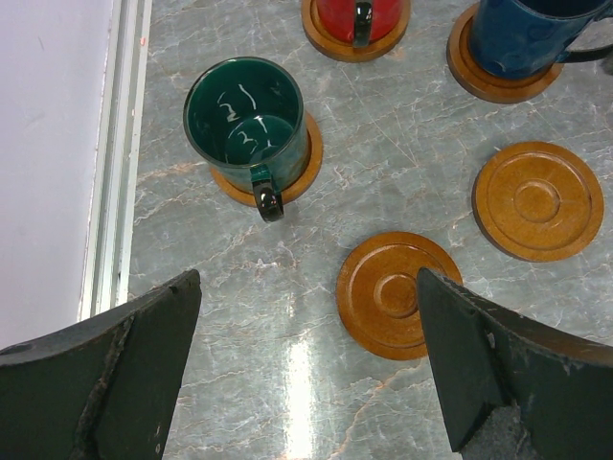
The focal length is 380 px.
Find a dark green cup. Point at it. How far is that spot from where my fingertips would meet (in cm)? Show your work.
Where the fingertips would meet: pixel (307, 280), depth ≈ 14.9 cm
Dark green cup: pixel (243, 110), depth ≈ 33.4 cm
Forward = object depth − fingertip depth = 33.4 − 14.9 = 18.5 cm
Right of the fingertips ≈ -5.9 cm
Down from the fingertips ≈ -12.7 cm
Straight-line distance = √(forward² + right² + down²) = √(18.5² + (-5.9)² + (-12.7)²) = 23.2 cm
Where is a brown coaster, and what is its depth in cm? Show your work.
Position in the image: (375, 285)
Edge pixels: (366, 348), (420, 237)
Apparent size = √((420 − 366)² + (348 − 237)²) = 123 px
Actual size ≈ 10.7 cm
Distance = focal length × actual size ÷ apparent size = 380 × 10.7 ÷ 123 = 33.1 cm
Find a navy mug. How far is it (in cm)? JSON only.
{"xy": [518, 37], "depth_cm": 29.9}
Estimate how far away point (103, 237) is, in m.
0.387
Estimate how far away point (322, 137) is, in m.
0.364
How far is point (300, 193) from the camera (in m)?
0.349
